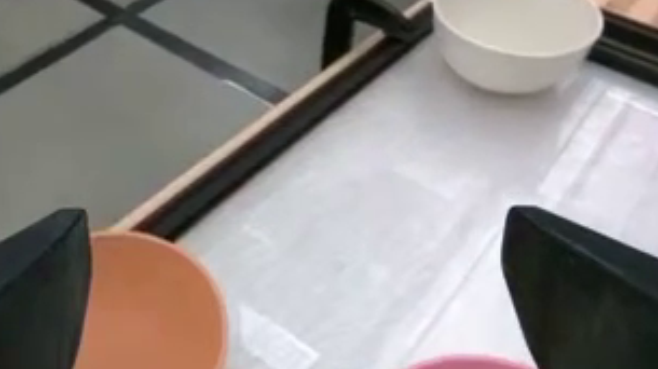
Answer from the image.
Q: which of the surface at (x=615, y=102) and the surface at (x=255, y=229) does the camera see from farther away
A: the surface at (x=615, y=102)
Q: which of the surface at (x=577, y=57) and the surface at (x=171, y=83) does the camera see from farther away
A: the surface at (x=171, y=83)
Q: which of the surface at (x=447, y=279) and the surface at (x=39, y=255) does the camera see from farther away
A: the surface at (x=447, y=279)
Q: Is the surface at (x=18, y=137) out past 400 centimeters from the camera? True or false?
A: false
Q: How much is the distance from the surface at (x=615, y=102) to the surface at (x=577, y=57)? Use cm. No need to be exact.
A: approximately 8 centimeters
